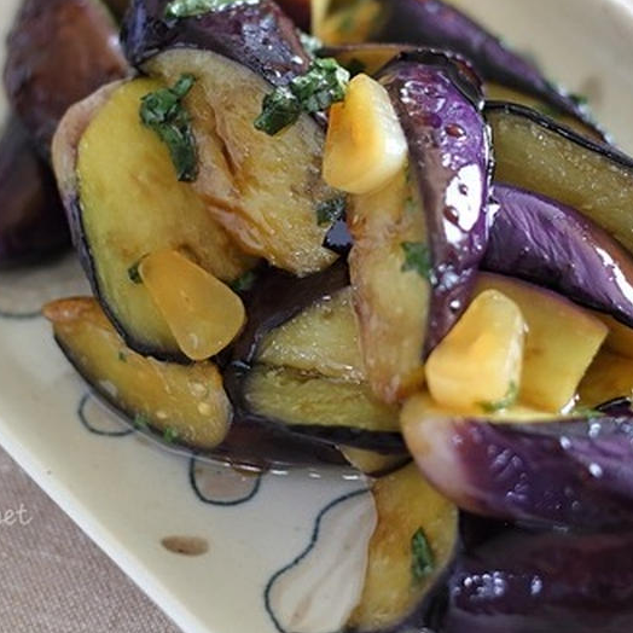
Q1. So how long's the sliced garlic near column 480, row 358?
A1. 0.7 inches

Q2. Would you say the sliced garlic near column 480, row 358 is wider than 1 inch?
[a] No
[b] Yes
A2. [a]

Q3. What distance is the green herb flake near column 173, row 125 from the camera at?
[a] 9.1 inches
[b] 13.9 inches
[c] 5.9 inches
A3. [b]

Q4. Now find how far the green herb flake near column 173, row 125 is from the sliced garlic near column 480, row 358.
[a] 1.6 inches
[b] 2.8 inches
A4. [b]

